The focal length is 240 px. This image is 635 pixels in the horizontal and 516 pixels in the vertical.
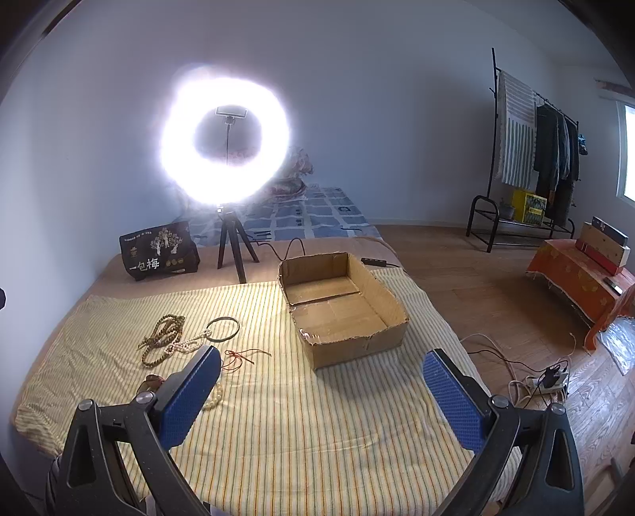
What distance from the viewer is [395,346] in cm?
39.1

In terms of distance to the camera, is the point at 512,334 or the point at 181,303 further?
the point at 512,334

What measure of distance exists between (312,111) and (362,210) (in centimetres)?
88.2

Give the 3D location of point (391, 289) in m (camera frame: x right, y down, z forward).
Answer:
(0.167, 0.032, 0.550)

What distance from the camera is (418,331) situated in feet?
1.409

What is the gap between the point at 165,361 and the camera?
13.89 inches

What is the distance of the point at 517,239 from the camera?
1.816 metres

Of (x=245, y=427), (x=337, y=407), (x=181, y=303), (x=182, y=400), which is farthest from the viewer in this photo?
(x=181, y=303)

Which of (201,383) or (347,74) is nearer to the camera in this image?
(201,383)

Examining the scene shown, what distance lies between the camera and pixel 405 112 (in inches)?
58.51

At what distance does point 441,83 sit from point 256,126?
189.0cm

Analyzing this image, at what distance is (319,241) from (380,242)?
20.8 centimetres

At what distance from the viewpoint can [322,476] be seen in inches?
8.48

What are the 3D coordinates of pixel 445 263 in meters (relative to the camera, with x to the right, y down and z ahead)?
(0.791, -0.075, 1.383)

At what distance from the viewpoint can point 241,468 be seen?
0.218 meters

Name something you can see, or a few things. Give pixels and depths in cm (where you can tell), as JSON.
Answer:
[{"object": "bangle", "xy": [224, 327]}, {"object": "clothes rack", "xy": [528, 158]}, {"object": "red cord", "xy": [240, 356]}, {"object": "orange-covered table", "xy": [579, 278]}, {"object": "empty cardboard box", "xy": [343, 303], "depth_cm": 49.8}, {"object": "beads", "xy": [162, 337], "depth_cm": 40.3}]

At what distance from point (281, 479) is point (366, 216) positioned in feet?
6.296

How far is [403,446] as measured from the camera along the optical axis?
0.799 ft
